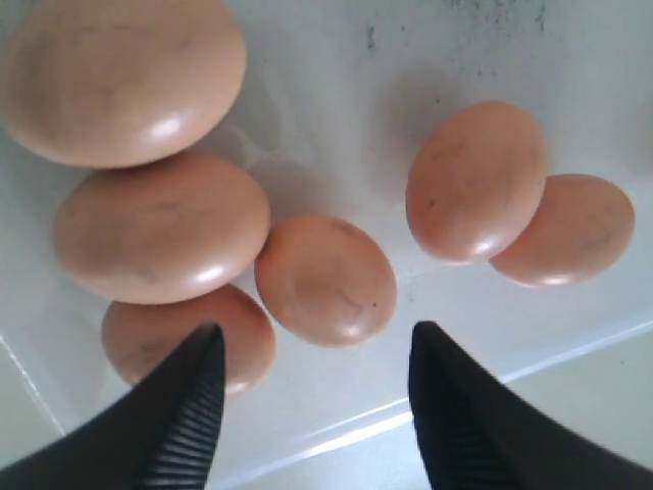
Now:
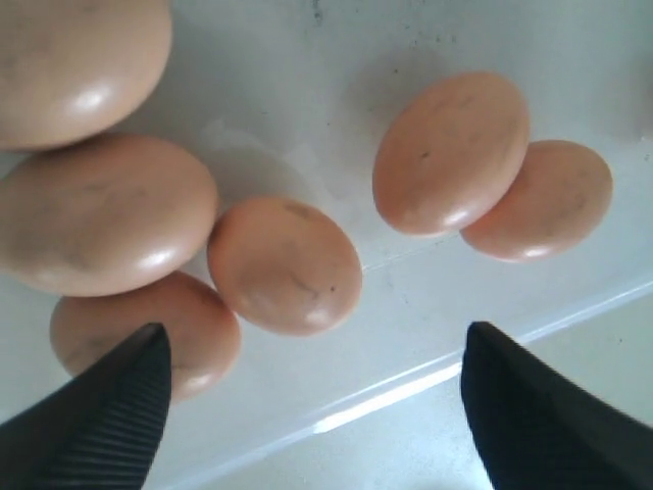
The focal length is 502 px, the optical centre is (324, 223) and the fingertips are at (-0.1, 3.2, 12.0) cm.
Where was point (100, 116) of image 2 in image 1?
[179, 140]
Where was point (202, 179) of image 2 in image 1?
[258, 199]
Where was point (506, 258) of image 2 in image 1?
[529, 284]
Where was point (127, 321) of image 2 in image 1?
[178, 328]
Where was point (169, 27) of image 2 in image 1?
[244, 60]
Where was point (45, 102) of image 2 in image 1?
[134, 128]
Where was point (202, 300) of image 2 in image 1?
[246, 311]
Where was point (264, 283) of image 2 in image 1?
[310, 297]
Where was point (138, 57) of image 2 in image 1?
[218, 89]
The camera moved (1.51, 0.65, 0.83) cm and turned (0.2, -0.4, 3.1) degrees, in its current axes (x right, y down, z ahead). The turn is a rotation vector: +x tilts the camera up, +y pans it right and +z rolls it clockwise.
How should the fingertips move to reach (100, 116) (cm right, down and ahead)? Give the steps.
Match in image 1: (179, 140)
Lens distortion: small
Corrected for the turn = (179, 140) rotated by (-0.2, 0.4, -3.1) degrees = (179, 150)
Disparity in x = 179 - 100 = 79 px
Pixels from centre = 179 - 324 = -145 px
Depth = (focal length * move right - pixels from centre * move ahead) / disparity = (502 * 1.51 - (-145) * 0.83) / 79 = (758.02 - (-120.35)) / 79 = 878.37 / 79 = 11.1 cm
Right of the camera = (x - centre x) * depth / focal length = (100 - 324) * 11.1 / 502 = -5.0 cm
Down from the camera = (y - centre y) * depth / focal length = (116 - 223) * 11.1 / 502 = -2.4 cm
Offset = (right, down, depth) - fingertips = (-5.0, -2.4, 11.1) - (-0.1, 3.2, 12.0) = (-4.9, -5.6, -0.9) cm
Would the fingertips close on that exact spot? no
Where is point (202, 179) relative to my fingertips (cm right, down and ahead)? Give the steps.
Match in image 1: (258, 199)
Lens distortion: small
Corrected for the turn = (258, 199) rotated by (-0.2, 0.4, -3.1) degrees = (260, 204)
Disparity in x = 260 - 202 = 58 px
Pixels from centre = 260 - 324 = -64 px
Depth = (focal length * move right - pixels from centre * move ahead) / disparity = (502 * 1.51 - (-64) * 0.83) / 58 = (758.02 - (-53.12)) / 58 = 811.14 / 58 = 14.0 cm
Right of the camera = (x - centre x) * depth / focal length = (202 - 324) * 14.0 / 502 = -3.4 cm
Down from the camera = (y - centre y) * depth / focal length = (179 - 223) * 14.0 / 502 = -1.2 cm
Offset = (right, down, depth) - fingertips = (-3.4, -1.2, 14.0) - (-0.1, 3.2, 12.0) = (-3.3, -4.4, 2.0) cm
Would the fingertips close on that exact spot? no
